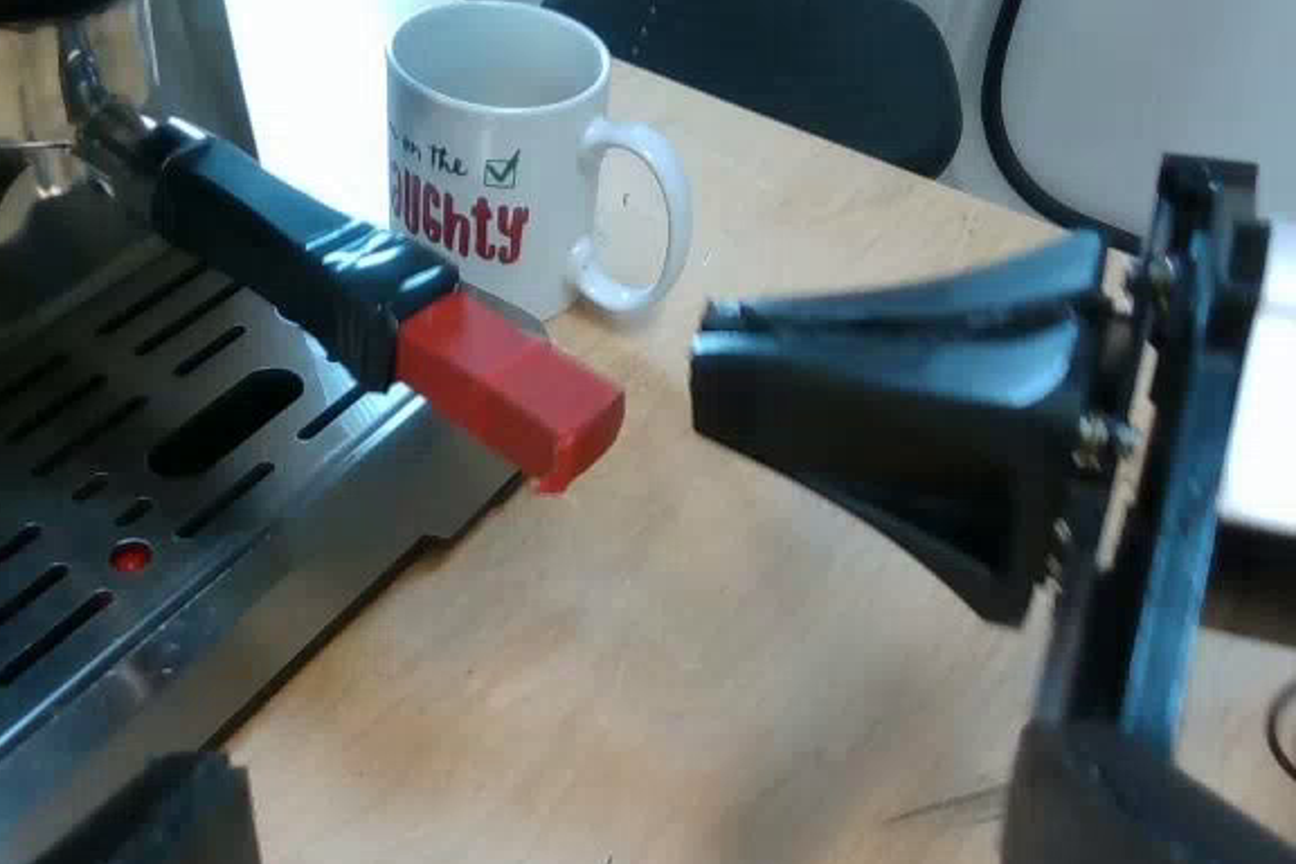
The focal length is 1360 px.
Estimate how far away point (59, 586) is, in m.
0.351
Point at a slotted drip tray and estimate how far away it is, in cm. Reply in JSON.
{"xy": [84, 489], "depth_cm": 37.8}
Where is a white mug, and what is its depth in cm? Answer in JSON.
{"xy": [498, 84], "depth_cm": 53.4}
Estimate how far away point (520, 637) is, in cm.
42.7
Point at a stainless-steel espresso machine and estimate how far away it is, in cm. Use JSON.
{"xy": [133, 489], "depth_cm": 37.7}
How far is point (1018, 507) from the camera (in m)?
0.229
